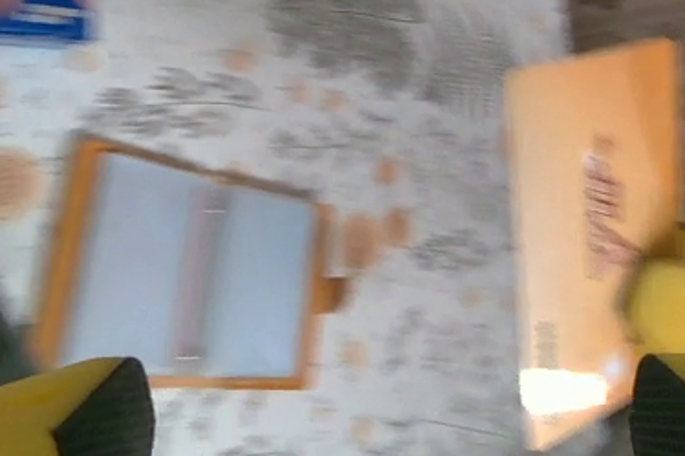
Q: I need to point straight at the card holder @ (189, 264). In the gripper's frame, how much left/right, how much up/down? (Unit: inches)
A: 3.6 in to the left, 5.3 in down
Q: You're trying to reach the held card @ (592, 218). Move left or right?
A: right
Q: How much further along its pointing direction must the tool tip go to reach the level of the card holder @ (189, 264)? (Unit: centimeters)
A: around 20.8 cm
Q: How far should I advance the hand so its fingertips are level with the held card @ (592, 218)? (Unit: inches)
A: around 2.5 in
